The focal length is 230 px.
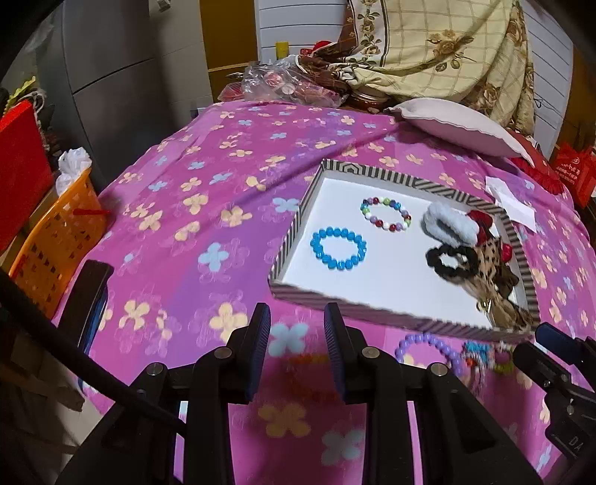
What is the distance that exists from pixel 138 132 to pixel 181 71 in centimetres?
55.7

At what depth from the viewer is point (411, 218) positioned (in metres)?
0.301

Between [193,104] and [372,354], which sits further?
[193,104]

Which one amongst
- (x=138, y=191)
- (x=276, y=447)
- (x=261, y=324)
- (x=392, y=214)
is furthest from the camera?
(x=138, y=191)

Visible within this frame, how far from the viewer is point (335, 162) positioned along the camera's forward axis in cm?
33.6

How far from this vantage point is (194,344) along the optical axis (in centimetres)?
20.0

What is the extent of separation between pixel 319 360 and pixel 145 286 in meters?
0.224

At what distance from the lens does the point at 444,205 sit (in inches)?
10.21

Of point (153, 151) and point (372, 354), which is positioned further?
point (153, 151)

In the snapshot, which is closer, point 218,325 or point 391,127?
point 218,325

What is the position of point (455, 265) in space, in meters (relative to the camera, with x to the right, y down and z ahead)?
(0.204, 0.020, 0.247)

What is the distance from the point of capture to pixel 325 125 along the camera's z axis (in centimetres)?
52.9

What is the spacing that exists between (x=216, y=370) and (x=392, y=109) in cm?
80.0

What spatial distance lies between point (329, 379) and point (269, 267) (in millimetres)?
136

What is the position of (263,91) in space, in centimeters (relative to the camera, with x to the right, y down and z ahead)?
(-12.2, -56.0, 66.3)

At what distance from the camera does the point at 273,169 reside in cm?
35.9

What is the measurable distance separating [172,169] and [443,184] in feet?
1.837

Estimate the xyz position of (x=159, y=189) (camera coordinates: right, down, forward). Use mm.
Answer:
(-270, -120, 377)

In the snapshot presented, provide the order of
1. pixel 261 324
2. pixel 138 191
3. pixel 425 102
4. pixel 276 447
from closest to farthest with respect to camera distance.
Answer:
pixel 261 324 → pixel 276 447 → pixel 138 191 → pixel 425 102

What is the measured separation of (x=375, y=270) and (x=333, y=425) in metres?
0.170

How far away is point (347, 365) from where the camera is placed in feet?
0.245

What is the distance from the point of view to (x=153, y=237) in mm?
287

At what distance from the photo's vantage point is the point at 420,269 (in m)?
0.248
